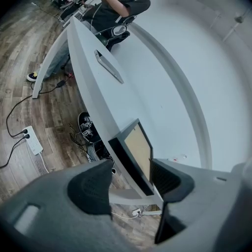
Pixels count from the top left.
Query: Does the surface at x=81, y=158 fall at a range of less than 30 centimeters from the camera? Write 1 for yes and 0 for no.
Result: 0
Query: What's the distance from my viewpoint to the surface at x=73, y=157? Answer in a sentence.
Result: The surface at x=73, y=157 lies at roughly 65.0 centimeters from the camera.
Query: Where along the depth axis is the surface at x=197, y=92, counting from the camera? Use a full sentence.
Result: The distance from the camera to the surface at x=197, y=92 comes out to 67.3 centimeters.
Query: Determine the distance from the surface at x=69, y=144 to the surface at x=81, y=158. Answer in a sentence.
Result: The estimated distance from the surface at x=81, y=158 to the surface at x=69, y=144 is 19.5 centimeters.
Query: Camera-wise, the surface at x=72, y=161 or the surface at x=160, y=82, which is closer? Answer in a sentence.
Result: In the comparison between the surface at x=72, y=161 and the surface at x=160, y=82, the closer to the camera is the surface at x=72, y=161.
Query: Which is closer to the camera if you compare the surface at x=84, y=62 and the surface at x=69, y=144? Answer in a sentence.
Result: For the surface at x=84, y=62 versus the surface at x=69, y=144, closer to the camera is the surface at x=84, y=62.
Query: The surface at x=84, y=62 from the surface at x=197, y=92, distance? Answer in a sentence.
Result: As the crow flies, the surface at x=84, y=62 to the surface at x=197, y=92 is 121.0 centimeters.
